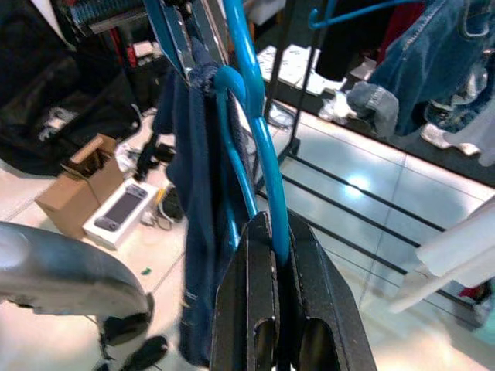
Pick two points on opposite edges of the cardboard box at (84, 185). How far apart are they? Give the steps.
Physical size: about 26.3 cm
Edge pixels: (54, 223), (114, 150)
Size in the image = sqrt((114 - 54)^2 + (223 - 150)^2) = 94 px
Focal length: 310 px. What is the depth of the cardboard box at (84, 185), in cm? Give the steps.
Depth = focal length * physical size / size in the image = 310 * 26.3 / 94 = 86.7 cm
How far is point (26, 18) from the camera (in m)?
0.931
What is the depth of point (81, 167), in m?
0.882
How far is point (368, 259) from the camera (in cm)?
92.2
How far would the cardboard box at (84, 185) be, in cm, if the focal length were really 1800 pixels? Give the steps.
Depth = focal length * physical size / size in the image = 1800 * 26.3 / 94 = 503.6 cm
